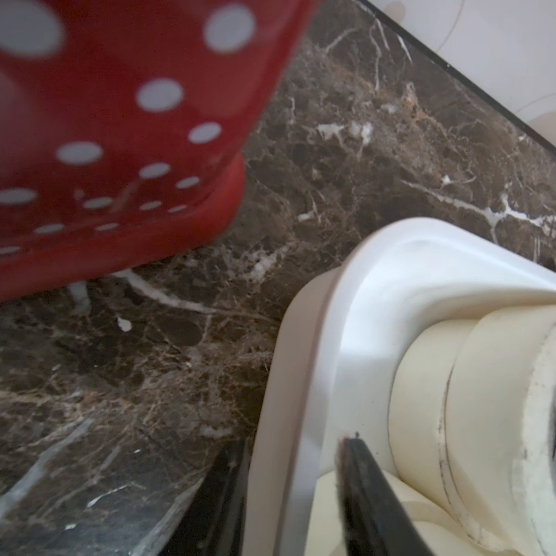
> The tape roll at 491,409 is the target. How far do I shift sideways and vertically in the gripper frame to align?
Right by 8.6 centimeters, then down by 2.2 centimeters
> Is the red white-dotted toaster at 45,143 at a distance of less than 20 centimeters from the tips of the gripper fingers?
Yes
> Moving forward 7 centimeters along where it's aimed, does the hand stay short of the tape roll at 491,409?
No
